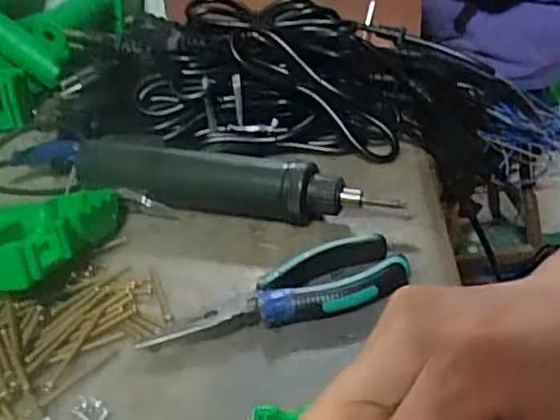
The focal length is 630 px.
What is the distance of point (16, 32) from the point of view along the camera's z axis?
64.1 centimetres

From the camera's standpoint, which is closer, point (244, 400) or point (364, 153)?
point (244, 400)

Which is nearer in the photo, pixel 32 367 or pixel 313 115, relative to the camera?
pixel 32 367

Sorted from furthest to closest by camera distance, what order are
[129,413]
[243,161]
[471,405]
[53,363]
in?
1. [243,161]
2. [53,363]
3. [129,413]
4. [471,405]

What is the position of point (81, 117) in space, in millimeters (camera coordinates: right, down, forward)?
(-171, -80, 559)

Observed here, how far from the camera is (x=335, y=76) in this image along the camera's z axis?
54.1 cm

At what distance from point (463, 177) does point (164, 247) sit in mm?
292

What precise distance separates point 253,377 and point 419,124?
0.969 feet

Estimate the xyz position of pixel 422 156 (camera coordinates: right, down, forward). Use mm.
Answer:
(115, -43, 509)

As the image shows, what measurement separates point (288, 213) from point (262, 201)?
0.020 meters

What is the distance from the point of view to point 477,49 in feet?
3.739

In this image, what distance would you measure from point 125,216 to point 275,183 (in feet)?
0.410

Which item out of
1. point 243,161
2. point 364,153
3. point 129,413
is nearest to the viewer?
point 129,413

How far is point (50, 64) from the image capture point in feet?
2.124

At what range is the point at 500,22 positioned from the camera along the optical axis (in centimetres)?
113.5

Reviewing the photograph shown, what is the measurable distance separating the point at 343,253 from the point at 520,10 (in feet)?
3.023

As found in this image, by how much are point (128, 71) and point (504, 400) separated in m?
0.489

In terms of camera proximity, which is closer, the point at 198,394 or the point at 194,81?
the point at 198,394

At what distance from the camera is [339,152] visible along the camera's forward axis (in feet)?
1.739

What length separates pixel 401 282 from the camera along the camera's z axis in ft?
1.242

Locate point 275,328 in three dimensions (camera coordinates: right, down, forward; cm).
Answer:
(-0.2, 6.8, 36.6)

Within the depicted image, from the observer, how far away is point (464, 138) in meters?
0.575

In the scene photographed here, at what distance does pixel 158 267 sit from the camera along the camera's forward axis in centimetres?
42.7
